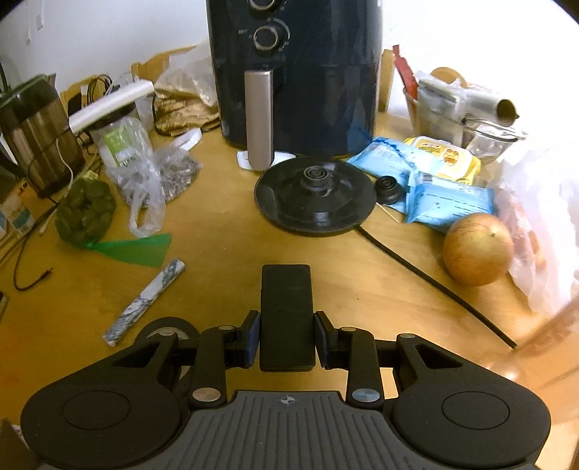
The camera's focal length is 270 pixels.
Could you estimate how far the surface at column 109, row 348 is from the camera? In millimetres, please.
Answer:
Its depth is about 202 millimetres.
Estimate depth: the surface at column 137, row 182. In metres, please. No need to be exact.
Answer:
It's roughly 0.31 metres from the lens.
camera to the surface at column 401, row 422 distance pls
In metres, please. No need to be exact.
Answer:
I'd say 0.05 metres.
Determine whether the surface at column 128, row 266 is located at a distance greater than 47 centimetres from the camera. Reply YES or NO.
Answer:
NO
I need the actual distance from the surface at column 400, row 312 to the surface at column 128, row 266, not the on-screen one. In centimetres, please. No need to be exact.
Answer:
Around 28 centimetres, point to point.
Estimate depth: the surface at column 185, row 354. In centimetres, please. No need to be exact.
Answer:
Approximately 8 centimetres.
